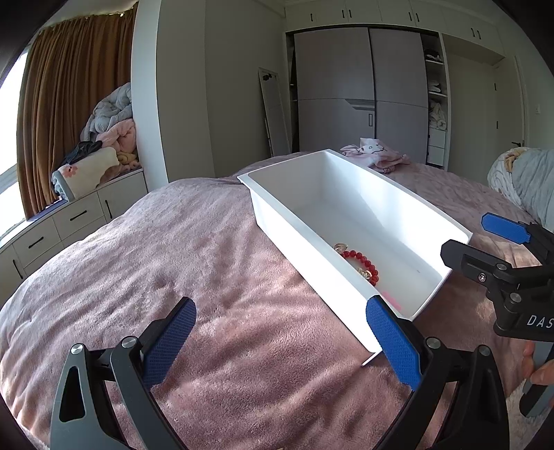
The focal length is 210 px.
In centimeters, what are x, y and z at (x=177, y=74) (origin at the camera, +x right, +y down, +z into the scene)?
(-60.1, -96.9, 87.1)

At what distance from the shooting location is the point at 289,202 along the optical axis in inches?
15.05

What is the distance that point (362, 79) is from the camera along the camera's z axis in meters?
1.659

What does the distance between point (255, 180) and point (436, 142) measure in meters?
2.355

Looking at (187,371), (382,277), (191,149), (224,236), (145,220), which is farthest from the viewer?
(191,149)

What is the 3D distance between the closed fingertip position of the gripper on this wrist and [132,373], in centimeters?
9.7

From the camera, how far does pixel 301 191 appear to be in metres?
0.385

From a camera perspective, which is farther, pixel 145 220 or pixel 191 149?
pixel 191 149

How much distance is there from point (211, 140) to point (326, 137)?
4.559ft

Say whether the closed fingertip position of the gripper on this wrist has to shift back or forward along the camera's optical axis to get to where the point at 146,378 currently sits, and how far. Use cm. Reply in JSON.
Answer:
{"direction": "back", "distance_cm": 7.6}

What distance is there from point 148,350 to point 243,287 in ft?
0.732

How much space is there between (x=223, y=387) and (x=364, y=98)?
8.145 ft

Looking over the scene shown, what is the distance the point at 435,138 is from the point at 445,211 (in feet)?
6.437

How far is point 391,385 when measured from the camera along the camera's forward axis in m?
0.152

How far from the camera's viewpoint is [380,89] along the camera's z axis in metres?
1.637

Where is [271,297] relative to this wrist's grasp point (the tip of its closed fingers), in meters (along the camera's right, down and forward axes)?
(-0.009, 0.040, 0.134)

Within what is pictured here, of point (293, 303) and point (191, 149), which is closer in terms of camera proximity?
point (293, 303)

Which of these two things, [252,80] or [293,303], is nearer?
[293,303]

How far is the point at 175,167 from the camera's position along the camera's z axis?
1110 millimetres

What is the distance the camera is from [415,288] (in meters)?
0.249

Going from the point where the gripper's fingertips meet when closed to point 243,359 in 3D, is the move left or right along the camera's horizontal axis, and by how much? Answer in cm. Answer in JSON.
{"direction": "left", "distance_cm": 3.5}

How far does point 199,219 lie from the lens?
1.278 feet

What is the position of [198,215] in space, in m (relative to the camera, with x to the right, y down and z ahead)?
(-0.159, -0.045, 0.400)

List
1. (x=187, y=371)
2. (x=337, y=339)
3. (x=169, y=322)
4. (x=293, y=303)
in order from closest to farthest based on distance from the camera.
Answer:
(x=169, y=322) < (x=187, y=371) < (x=337, y=339) < (x=293, y=303)

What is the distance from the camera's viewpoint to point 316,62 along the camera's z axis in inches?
69.55

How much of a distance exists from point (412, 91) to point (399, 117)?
0.354 meters

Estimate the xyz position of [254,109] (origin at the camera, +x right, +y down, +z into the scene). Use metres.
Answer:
(-0.230, -1.199, 1.714)
